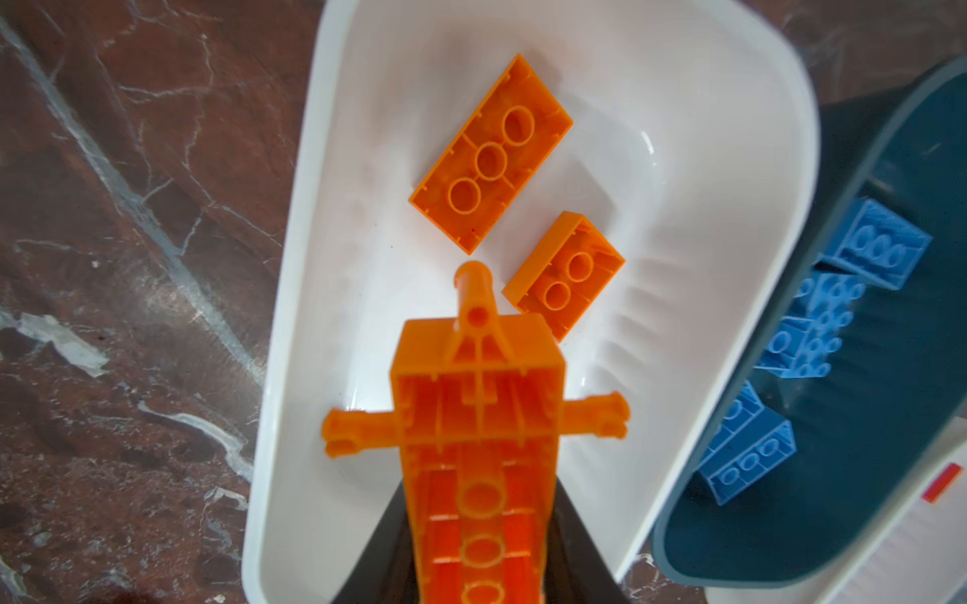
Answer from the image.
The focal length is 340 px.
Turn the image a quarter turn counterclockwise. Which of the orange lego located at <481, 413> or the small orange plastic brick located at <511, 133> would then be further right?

the orange lego

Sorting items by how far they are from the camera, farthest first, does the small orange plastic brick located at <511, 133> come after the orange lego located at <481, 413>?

no

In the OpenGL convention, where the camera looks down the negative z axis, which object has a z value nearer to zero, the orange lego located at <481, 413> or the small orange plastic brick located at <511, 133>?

the orange lego

